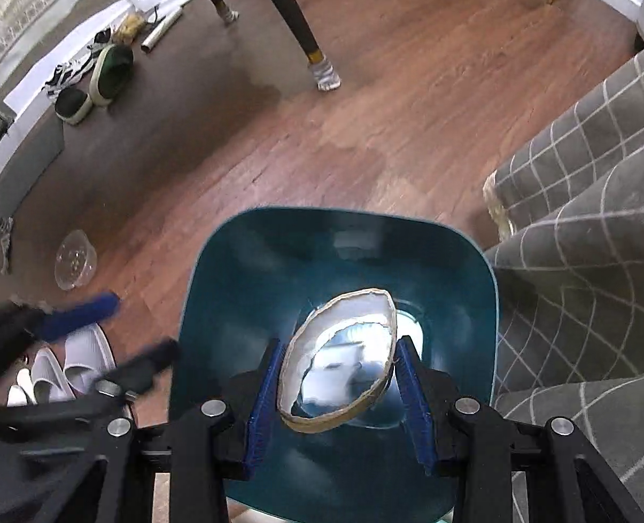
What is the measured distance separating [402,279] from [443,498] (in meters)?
0.238

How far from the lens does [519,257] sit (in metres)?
0.204

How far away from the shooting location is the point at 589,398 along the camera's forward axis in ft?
0.305

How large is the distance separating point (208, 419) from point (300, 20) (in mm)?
620

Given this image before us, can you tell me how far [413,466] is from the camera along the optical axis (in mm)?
263

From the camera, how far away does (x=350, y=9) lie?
0.730 metres

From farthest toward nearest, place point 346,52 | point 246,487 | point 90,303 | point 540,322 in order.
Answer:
point 346,52, point 540,322, point 246,487, point 90,303

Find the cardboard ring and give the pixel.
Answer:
(338,361)

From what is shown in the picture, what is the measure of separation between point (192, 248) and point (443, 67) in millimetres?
657

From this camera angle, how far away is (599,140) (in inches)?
6.53

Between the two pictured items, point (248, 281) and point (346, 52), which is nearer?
point (248, 281)

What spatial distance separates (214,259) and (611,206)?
0.886 ft

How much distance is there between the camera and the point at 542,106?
0.537m

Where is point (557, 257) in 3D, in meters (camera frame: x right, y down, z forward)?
(0.142, -0.002, 0.162)

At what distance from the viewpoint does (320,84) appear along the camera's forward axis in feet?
2.037

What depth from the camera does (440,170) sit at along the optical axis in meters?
0.535

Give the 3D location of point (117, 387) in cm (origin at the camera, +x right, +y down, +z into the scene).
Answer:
(-8.4, 5.1, 10.8)
